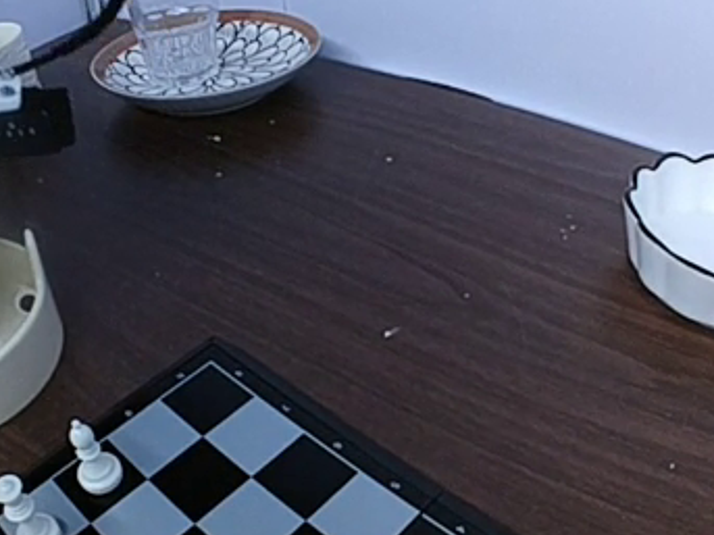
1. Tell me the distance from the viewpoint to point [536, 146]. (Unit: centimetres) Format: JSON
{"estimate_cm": 52.6}
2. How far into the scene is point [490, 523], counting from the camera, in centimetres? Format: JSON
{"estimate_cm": 27.9}
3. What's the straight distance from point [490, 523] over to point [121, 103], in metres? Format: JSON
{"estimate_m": 0.492}
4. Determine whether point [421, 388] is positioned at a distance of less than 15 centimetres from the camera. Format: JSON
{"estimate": false}
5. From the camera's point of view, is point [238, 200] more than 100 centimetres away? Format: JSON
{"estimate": false}
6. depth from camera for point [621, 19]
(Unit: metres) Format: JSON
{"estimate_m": 0.511}
